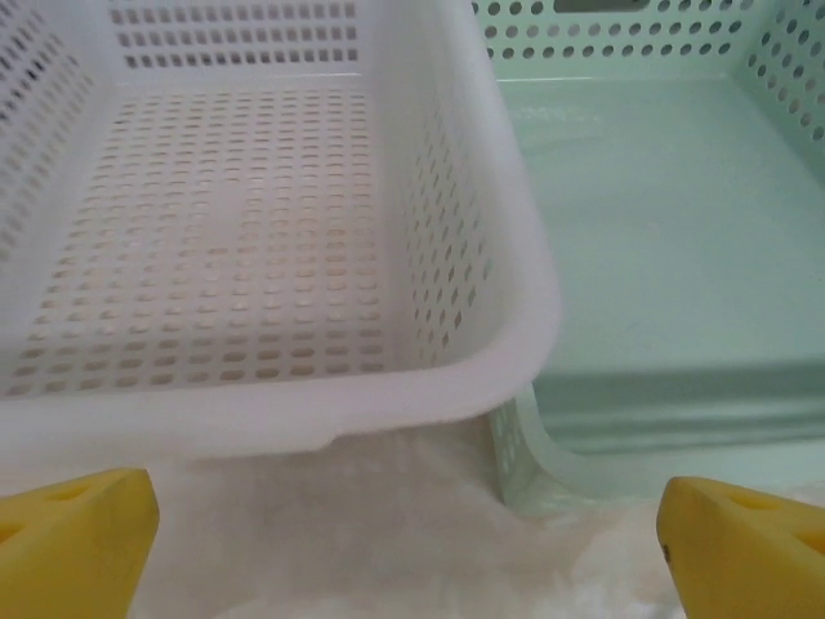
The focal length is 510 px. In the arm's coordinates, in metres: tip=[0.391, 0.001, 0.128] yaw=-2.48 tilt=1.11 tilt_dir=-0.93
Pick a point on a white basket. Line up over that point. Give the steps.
White basket: pixel (388, 401)
Where the gripper would land: (394, 595)
Gap right in the picture ≈ -0.004 m
Gap up in the picture ≈ 0.026 m
Picture right, in the arm's axes = (cos(yaw), sin(yaw)) = (cos(-2.48), sin(-2.48)) = (-0.789, -0.614)
Picture up, in the arm's axes = (-sin(yaw), cos(yaw)) = (0.614, -0.789)
Move = gap right × picture right + gap up × picture up = -0.004 × (-0.789, -0.614) + 0.026 × (0.614, -0.789) = (0.019, -0.018) m
Goal = tip + move = (0.391, 0.001) + (0.019, -0.018) = (0.410, -0.017) m
Distance to move = √(0.019² + (-0.018)²) = 0.026 m
Lined up already (within 0.02 m)? 0.026 ≥ 0.02, so no
